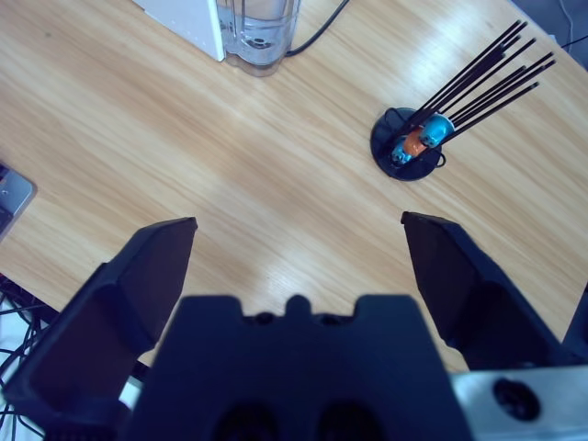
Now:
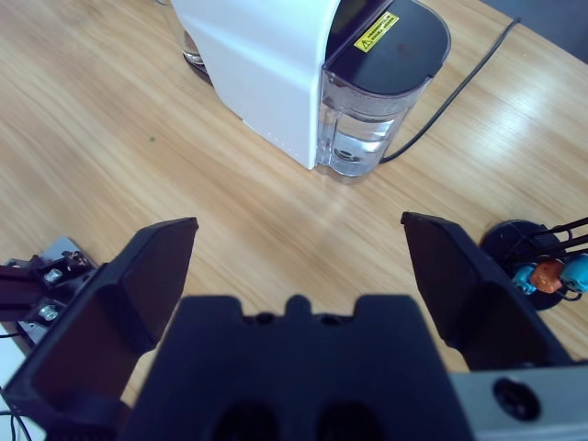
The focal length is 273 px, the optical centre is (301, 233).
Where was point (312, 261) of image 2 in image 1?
[231, 150]
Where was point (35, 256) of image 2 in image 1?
out of view
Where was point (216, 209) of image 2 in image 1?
[128, 104]
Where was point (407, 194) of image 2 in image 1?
[313, 87]
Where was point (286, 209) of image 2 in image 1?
[201, 103]
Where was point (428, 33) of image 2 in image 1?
out of view
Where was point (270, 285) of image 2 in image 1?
[193, 174]
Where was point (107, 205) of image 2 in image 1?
[8, 107]
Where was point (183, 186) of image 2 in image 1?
[88, 81]
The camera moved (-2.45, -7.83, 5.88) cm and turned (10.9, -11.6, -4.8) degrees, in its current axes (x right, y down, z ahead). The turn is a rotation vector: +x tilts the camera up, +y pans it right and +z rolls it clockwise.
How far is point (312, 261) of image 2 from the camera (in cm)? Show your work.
In image 1: (231, 150)
Lens distortion: small
Without the rotation = (231, 150) rotated by (-10.9, 11.6, 4.8) degrees = (294, 203)
Disparity in y = 203 - 261 = -58 px
Pixels from centre = 203 - 233 = -30 px
Depth = (focal length · move down - pixels from centre · move ahead) / disparity = (273 · (-7.83) - (-30) · 5.88) / (-58) = (-2137.59 - (-176.4)) / (-58) = -1961.19 / (-58) = 33.8 cm
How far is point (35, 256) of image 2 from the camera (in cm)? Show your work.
In image 1: out of view, so can't triangulate
Depth ≈ 33.2 cm
